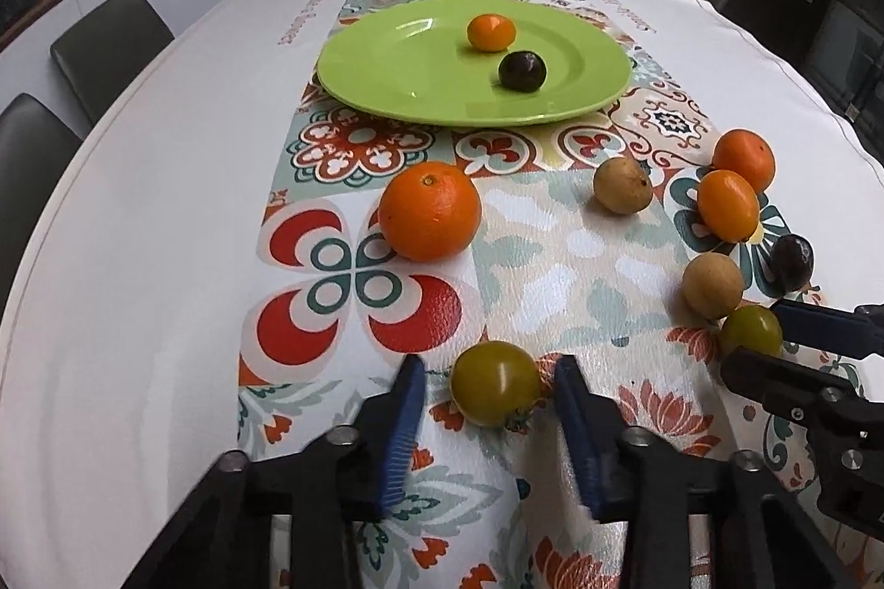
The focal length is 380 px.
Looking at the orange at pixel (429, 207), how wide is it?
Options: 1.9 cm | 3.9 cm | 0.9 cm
3.9 cm
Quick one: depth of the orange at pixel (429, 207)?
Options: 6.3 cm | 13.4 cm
13.4 cm
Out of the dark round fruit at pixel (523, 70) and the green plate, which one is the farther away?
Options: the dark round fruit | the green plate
the green plate
